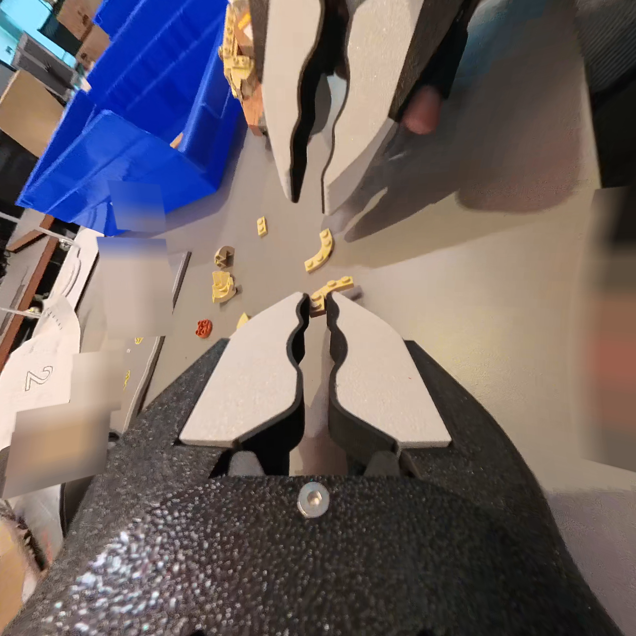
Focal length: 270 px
(1) Depth comparison between the surface at (x=269, y=252) and the surface at (x=81, y=299): which is farther?
Solution: the surface at (x=81, y=299)
(2) the depth at the surface at (x=447, y=226)?
Solution: about 14.3 cm
(3) Tell me how far into the scene the surface at (x=266, y=156) sits, measured from the camera.
Solution: about 25.9 cm
